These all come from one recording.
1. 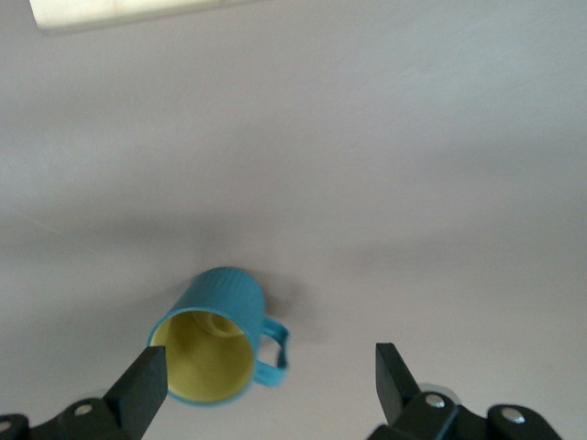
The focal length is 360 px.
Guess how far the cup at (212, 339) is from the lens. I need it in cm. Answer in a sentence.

The depth is 31.7 centimetres.

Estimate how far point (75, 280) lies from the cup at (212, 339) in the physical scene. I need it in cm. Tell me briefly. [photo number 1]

Somewhere around 15.2 centimetres.

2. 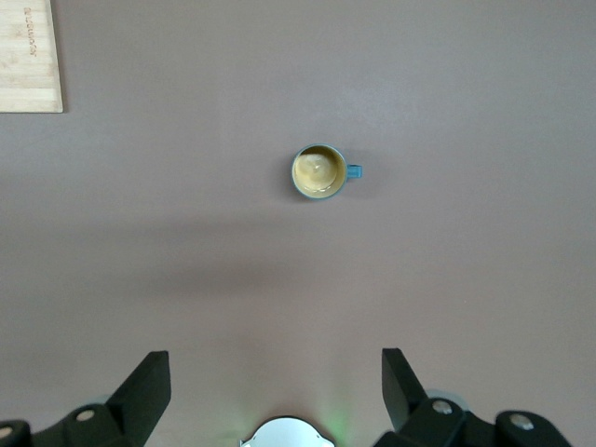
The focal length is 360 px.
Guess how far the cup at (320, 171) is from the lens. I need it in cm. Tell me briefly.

Roughly 61.4 centimetres from the viewpoint.

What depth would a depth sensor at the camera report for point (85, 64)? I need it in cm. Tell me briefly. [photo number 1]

Looks like 30.6 centimetres.

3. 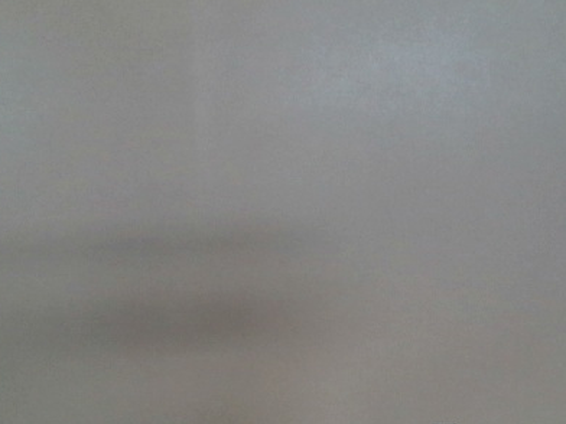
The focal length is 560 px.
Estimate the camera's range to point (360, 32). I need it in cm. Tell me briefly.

Roughly 61.6 centimetres from the viewpoint.

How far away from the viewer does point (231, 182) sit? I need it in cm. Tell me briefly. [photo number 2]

62.1 centimetres, roughly.

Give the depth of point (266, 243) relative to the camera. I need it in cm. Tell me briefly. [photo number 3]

Depth: 65.3 centimetres.

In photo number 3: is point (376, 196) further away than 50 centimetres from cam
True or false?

true

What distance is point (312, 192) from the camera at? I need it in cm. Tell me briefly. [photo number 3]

Approximately 64.2 centimetres.

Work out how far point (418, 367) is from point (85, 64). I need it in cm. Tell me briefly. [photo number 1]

Somewhere around 42.3 centimetres.

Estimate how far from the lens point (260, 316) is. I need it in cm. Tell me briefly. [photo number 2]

66.6 centimetres from the camera.

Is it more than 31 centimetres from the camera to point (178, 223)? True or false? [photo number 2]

true

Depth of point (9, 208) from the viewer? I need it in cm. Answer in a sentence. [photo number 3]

It's roughly 66.4 centimetres from the lens.

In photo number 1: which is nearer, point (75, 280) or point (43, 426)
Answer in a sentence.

It's point (43, 426).

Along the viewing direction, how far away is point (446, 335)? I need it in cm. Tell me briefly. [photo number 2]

About 66.8 centimetres from the camera.

